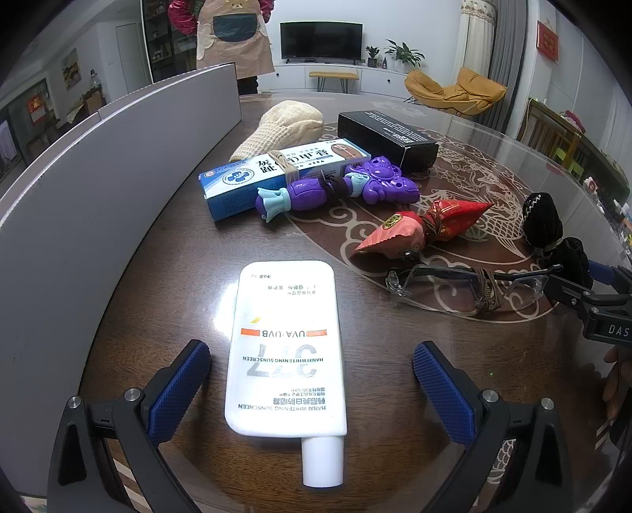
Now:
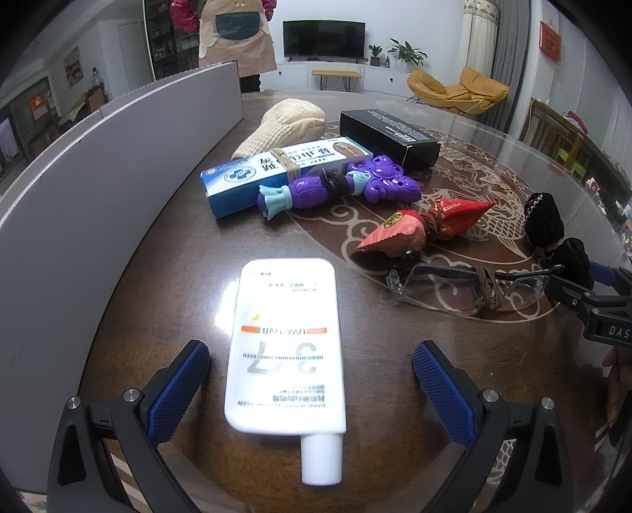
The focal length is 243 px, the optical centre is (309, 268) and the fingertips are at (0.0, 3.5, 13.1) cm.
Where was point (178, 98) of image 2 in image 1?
[176, 101]
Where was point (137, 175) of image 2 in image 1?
[132, 178]
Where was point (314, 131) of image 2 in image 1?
[312, 133]
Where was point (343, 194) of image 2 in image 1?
[341, 196]
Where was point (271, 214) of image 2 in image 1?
[269, 217]
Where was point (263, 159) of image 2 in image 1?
[261, 161]
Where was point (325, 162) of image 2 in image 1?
[323, 164]
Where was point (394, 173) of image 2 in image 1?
[392, 175]
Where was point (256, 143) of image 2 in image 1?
[255, 145]
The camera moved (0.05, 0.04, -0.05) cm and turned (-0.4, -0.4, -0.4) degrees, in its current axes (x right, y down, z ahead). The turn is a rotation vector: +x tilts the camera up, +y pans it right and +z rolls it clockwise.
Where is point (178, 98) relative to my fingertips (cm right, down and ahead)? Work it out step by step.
In image 1: (176, 101)
Lens distortion: too large to triangulate
Depth ≈ 15.8 cm
Right of the camera ≈ -12.1 cm
Down from the camera ≈ -15.7 cm
From the fingertips = (right, down, depth) - fingertips = (-12.1, -15.7, 15.8) - (0.0, 3.5, 13.1) = (-12.1, -19.2, 2.7) cm
Would closing now pinch that exact spot? no
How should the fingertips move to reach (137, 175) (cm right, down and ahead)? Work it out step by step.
In image 1: (132, 178)
Lens distortion: too large to triangulate
Depth ≈ 14.3 cm
Right of the camera ≈ -13.4 cm
Down from the camera ≈ -7.3 cm
From the fingertips = (right, down, depth) - fingertips = (-13.4, -7.3, 14.3) - (0.0, 3.5, 13.1) = (-13.4, -10.8, 1.2) cm
Would closing now pinch that exact spot? no
